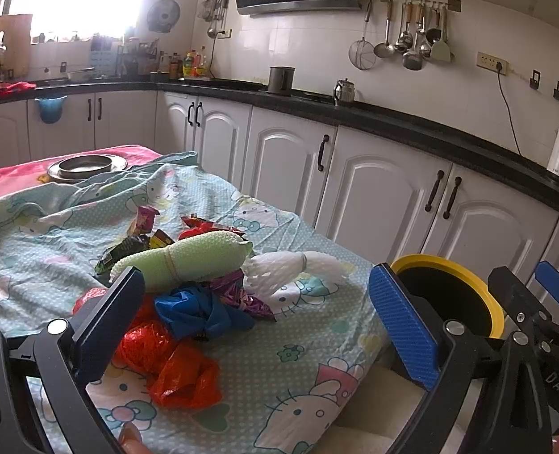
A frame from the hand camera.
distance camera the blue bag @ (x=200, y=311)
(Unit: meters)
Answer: 0.209 meters
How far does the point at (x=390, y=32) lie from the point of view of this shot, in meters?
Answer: 1.042 meters
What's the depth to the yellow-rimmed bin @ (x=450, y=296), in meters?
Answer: 0.524 meters
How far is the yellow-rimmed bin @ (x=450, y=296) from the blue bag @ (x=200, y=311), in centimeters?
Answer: 55.8 centimeters
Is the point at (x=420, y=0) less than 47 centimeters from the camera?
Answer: no
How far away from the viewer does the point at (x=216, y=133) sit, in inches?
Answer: 48.1 inches
